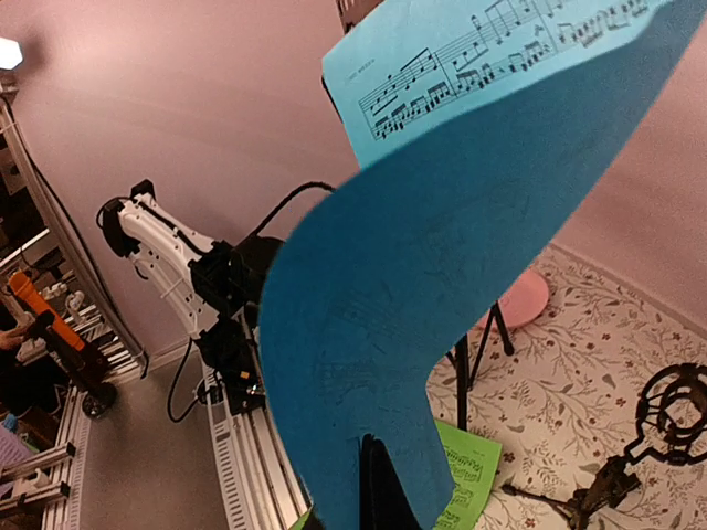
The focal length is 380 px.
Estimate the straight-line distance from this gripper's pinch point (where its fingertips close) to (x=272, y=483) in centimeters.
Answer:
52.5

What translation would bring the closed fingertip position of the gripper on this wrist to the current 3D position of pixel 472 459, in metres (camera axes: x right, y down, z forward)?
(0.156, 0.211, 0.345)

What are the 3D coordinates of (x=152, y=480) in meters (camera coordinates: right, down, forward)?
(-0.368, 0.398, 0.538)

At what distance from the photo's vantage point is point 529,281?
718 mm

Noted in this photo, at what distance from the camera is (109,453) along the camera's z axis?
60.6 cm

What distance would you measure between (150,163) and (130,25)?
0.298 metres

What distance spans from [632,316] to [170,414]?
93.5 cm

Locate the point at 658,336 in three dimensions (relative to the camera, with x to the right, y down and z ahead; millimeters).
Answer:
(545, 132, 512)

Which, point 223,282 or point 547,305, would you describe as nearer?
point 223,282

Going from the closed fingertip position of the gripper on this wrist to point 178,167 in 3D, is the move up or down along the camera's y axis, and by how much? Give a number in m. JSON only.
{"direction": "up", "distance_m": 0.254}

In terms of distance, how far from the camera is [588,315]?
613 millimetres

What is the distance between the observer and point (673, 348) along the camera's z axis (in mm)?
480

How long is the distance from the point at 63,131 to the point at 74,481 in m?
0.734

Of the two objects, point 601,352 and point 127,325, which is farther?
point 127,325

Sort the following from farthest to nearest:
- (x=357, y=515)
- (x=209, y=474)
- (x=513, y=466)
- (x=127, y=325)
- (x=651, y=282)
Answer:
(x=127, y=325) → (x=651, y=282) → (x=209, y=474) → (x=513, y=466) → (x=357, y=515)

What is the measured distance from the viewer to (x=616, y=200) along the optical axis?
2.001 feet

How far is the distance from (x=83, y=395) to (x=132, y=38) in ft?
2.870

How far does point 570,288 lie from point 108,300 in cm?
101.7

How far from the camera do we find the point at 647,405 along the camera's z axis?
16.69 inches

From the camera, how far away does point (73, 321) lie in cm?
109.7

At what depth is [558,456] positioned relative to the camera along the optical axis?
0.423 metres

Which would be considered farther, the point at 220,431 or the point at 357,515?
the point at 220,431

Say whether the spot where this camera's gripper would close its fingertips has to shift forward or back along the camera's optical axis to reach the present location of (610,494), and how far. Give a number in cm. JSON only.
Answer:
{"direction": "forward", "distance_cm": 14.5}

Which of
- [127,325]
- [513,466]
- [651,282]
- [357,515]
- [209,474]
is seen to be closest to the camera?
[357,515]

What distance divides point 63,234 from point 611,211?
1.139m

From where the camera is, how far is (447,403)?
0.561 m

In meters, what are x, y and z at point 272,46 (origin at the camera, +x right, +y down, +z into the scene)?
(-0.172, -0.451, 0.685)
